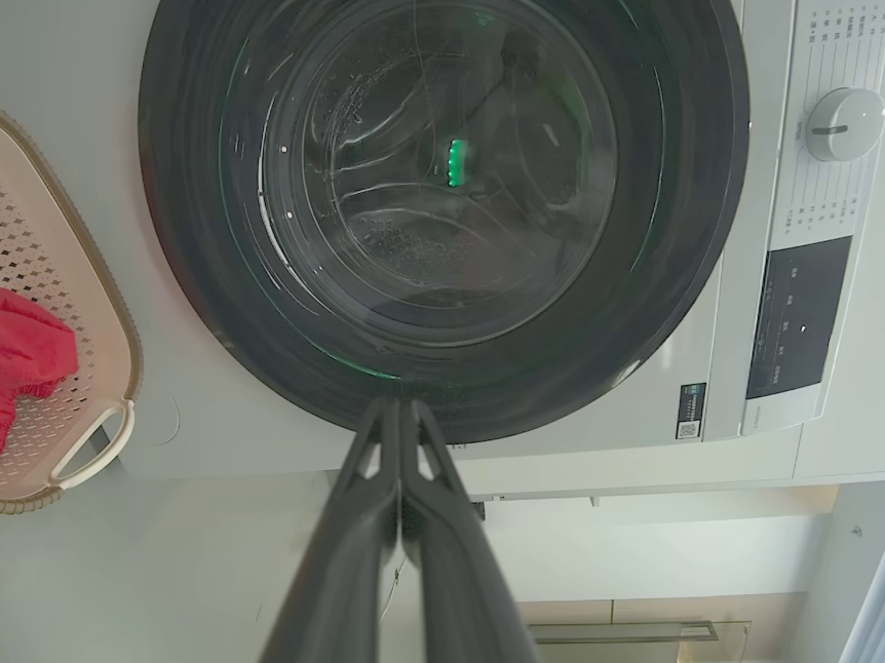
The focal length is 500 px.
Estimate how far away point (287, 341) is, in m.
0.414
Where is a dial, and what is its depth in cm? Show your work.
Location: (843, 124)
Endpoints: (805, 124), (883, 124)
Apparent size = 883 - 805 = 78 px
True size: about 5.5 cm
Depth = focal length * true size / apparent size = 500 * 5.5 / 78 = 35.3 cm
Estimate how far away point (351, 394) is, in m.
0.429
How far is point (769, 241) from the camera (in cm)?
37.9
